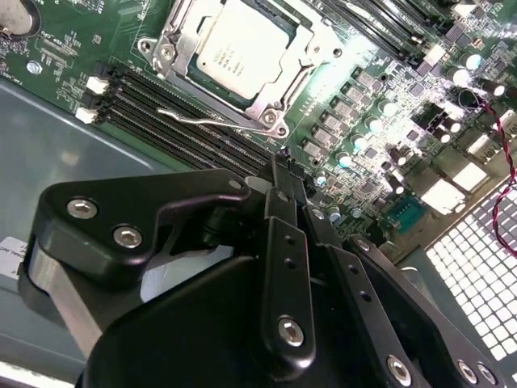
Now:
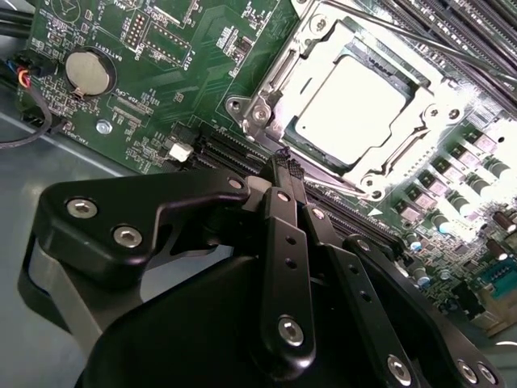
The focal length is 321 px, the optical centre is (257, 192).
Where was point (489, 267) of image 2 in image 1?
[396, 205]
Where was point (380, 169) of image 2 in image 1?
[279, 105]
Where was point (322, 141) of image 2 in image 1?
[222, 76]
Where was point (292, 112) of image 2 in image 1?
[192, 50]
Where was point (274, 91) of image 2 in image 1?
[174, 31]
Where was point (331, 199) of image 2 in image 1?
[242, 136]
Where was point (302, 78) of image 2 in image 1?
[196, 17]
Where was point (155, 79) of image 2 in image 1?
[74, 22]
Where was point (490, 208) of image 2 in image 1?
[386, 145]
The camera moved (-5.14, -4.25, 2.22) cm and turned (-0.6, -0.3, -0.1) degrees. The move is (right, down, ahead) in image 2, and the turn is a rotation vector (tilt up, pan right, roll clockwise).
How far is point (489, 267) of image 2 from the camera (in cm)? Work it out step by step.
Match in image 1: (396, 205)
Lens distortion: small
With the camera's turn undone = (396, 205) rotated by (0.6, 0.3, 0.1) degrees = (398, 202)
Disparity in x = 398 − 489 = -91 px
Pixels from centre = 398 − 257 = 141 px
Depth = (focal length × move right − pixels from centre × move ahead) ÷ disparity = (321 × (-5.14) − 141 × 2.22) ÷ (-91) = (-1649.94 − 313.02) ÷ (-91) = -1962.96 ÷ (-91) = 21.6 cm
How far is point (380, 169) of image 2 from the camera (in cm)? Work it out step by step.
Match in image 1: (279, 105)
Lens distortion: small
With the camera's turn undone = (279, 105) rotated by (0.6, 0.3, 0.1) degrees = (281, 101)
Disparity in x = 281 − 380 = -99 px
Pixels from centre = 281 − 257 = 24 px
Depth = (focal length × move right − pixels from centre × move ahead) ÷ disparity = (321 × (-5.14) − 24 × 2.22) ÷ (-99) = (-1649.94 − 53.28) ÷ (-99) = -1703.22 ÷ (-99) = 17.2 cm
